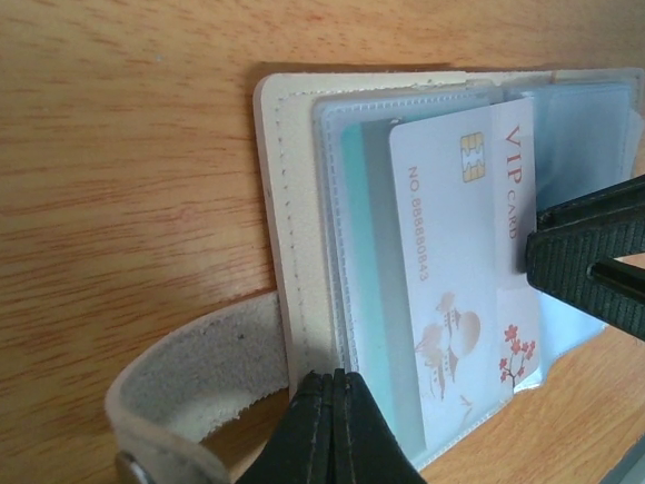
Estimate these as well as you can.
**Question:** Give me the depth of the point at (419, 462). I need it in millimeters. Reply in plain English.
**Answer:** The range from the camera to the point at (419, 462) is 116 mm.

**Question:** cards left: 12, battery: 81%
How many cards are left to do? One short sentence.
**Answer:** There are 12 cards left.

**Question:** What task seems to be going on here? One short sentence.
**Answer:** The gripper seems to be putting a card into a holder's clear sleeve or pulling it out.

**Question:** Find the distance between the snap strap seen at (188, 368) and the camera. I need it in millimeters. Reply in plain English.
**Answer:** In this image, the depth of the snap strap seen at (188, 368) is roughly 80 mm.

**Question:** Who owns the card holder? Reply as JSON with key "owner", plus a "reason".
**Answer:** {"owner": null, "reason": "can't tell the owner from the photo"}

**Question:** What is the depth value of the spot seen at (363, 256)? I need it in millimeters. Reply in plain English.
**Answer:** The camera depth at the spot seen at (363, 256) is 94 mm.

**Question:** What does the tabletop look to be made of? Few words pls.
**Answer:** Wood, or a wood-look laminate

